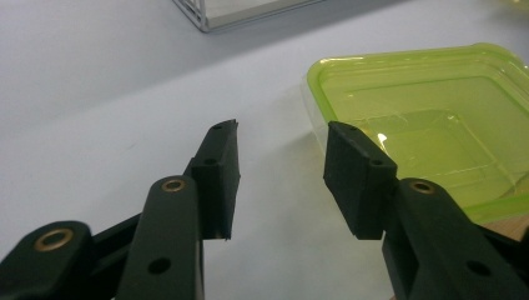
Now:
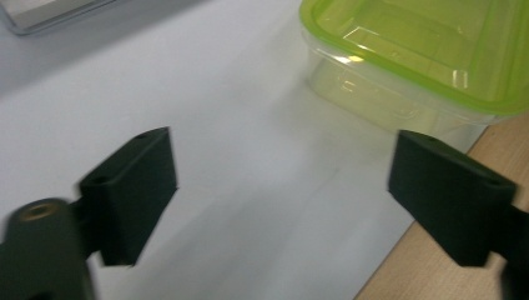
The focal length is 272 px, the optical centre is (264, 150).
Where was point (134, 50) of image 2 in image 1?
[281, 52]
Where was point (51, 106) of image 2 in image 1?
[230, 79]
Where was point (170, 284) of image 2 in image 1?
[325, 201]
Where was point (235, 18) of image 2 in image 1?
[351, 40]
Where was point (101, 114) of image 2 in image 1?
[264, 89]
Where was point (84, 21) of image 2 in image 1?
[244, 28]
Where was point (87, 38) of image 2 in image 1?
[248, 39]
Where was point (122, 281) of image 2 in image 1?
[292, 194]
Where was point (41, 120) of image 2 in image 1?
[225, 86]
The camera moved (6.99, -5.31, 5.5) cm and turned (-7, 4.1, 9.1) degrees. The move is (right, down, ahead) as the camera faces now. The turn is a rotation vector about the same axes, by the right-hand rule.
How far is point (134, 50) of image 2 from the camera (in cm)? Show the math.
In image 1: (281, 52)
Lens distortion: small
Without the rotation = (281, 52) rotated by (7, -4.1, -9.1) degrees = (243, 13)
Shift in x = 243 − 134 = 109 px
Pixels from centre = 243 − 264 = -21 px
Depth = (focal length × move right − pixels from centre × move ahead) / shift = (272 × 6.99 − (-21) × 5.5) / 109 = (1901.28 − (-115.5)) / 109 = 2016.78 / 109 = 18.5 cm
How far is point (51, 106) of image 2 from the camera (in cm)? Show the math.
In image 1: (230, 79)
Lens distortion: small
Without the rotation = (230, 79) rotated by (7, -4.1, -9.1) degrees = (194, 49)
Shift in x = 194 − 51 = 143 px
Pixels from centre = 194 − 264 = -70 px
Depth = (focal length × move right − pixels from centre × move ahead) / shift = (272 × 6.99 − (-70) × 5.5) / 143 = (1901.28 − (-385)) / 143 = 2286.28 / 143 = 16.0 cm
